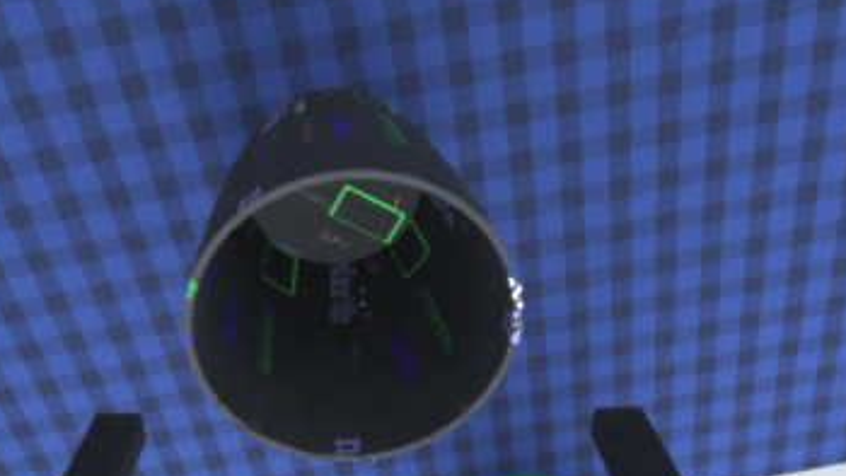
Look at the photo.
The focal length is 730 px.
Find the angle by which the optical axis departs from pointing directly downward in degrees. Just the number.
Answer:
26
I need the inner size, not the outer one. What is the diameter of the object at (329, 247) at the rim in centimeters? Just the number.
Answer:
8.5
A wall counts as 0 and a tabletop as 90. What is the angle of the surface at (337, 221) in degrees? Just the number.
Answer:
90
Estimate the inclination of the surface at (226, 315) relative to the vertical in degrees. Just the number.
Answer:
2
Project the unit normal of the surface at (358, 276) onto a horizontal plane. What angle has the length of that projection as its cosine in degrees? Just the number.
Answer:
7
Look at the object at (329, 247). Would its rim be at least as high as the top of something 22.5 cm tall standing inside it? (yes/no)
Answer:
No
